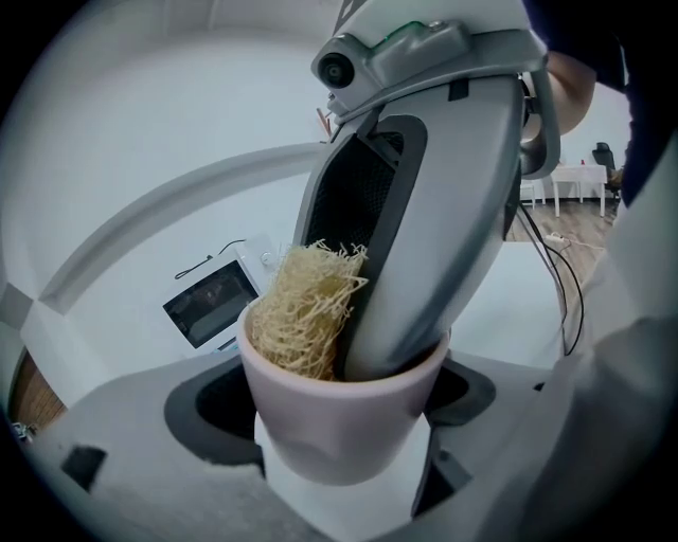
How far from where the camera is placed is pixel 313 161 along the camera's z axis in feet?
3.38

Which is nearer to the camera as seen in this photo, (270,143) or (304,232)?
(304,232)

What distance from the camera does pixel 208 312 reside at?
1.244ft

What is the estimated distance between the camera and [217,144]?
1.908ft

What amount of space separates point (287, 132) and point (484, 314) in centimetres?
122.4

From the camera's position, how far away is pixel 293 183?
96.9cm

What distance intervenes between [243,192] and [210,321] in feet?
2.47

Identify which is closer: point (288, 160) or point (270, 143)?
point (270, 143)

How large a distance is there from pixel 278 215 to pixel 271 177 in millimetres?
254

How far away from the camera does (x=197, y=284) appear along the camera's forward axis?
36.2 centimetres

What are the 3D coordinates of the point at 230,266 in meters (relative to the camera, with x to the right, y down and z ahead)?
(-0.312, -0.008, 0.412)

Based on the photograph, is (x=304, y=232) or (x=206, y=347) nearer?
(x=304, y=232)

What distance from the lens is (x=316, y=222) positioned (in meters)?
0.10

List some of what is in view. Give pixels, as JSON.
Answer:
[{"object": "loofah", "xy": [305, 312]}, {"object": "pale pink cup", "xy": [334, 418]}]

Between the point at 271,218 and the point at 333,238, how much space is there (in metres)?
0.94

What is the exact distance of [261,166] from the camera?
32.98 inches

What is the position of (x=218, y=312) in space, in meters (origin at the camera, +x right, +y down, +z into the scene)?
(-0.351, 0.129, 0.398)

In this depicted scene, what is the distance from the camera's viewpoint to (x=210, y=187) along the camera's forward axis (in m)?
0.69
